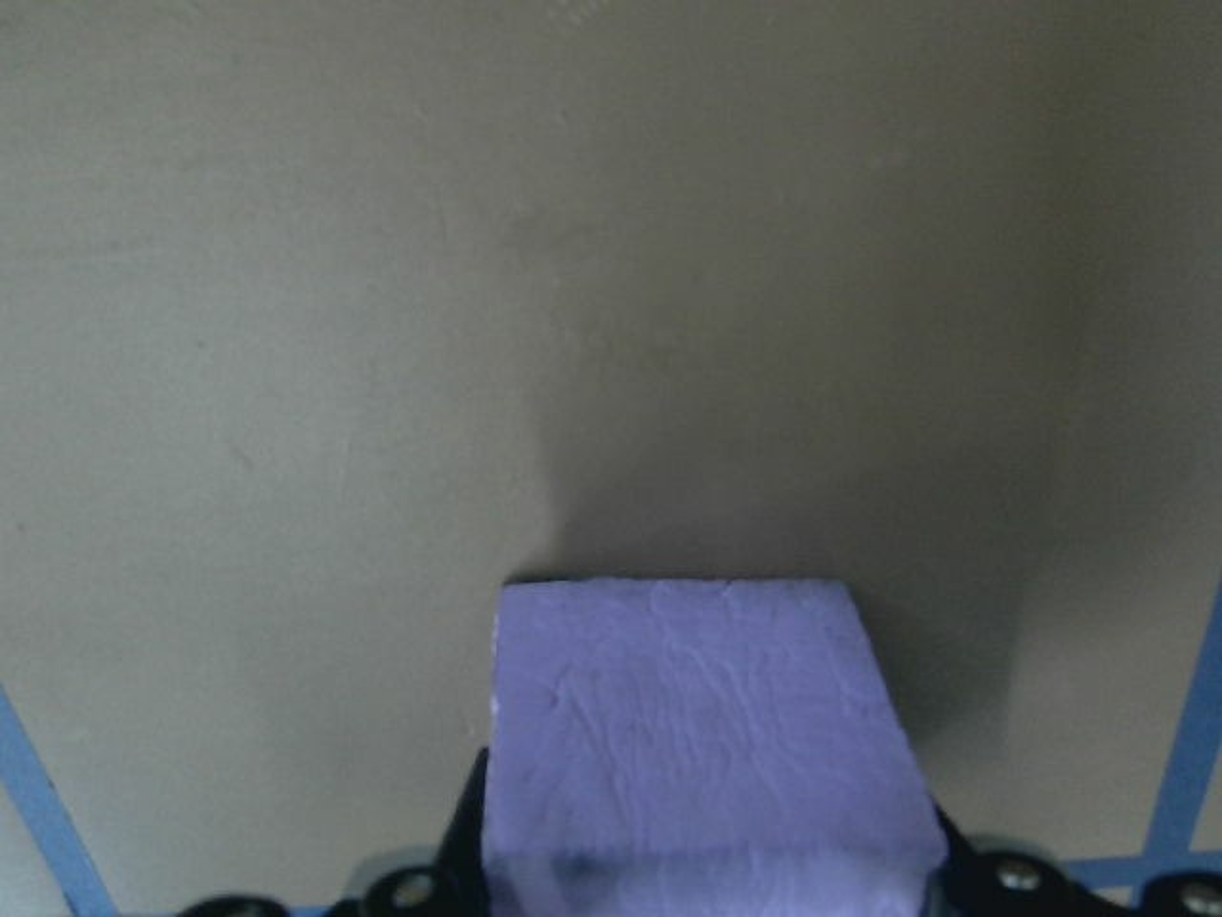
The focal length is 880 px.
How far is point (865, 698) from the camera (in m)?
0.13
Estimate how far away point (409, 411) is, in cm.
14.4
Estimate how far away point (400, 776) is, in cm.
18.2
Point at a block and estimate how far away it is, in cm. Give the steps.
Position in the image: (701, 755)
Endpoints: (491, 747), (909, 747)
Span in the image = 909 - 491 = 418 px
Physical span ≈ 5.8 cm
Depth = focal length · physical span / span in the image = 880 · 5.8 / 418 = 12.2 cm
